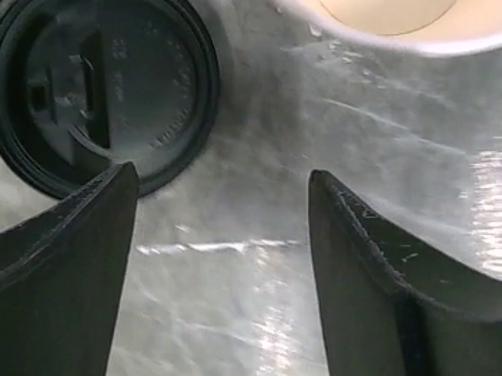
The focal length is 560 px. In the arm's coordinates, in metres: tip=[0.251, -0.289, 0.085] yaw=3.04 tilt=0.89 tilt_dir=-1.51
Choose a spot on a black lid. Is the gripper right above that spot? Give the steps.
Black lid: pixel (100, 70)
Going straight down, the gripper lands at: (266, 160)
Gap right in the image ≈ -0.066 m
Gap up in the image ≈ 0.035 m
Image right, in the arm's axes = (cos(yaw), sin(yaw)) = (cos(3.04), sin(3.04)) = (-0.995, 0.101)
Image up, in the arm's axes = (-sin(yaw), cos(yaw)) = (-0.101, -0.995)
Move = gap right × image right + gap up × image up = -0.066 × (-0.995, 0.101) + 0.035 × (-0.101, -0.995) = (0.062, -0.041) m
Goal = tip + move = (0.251, -0.289) + (0.062, -0.041) = (0.313, -0.330) m
Length of the move = √(0.062² + (-0.041)²) = 0.074 m
Lined up (within 0.02 m)? 0.074 ≥ 0.02, so no
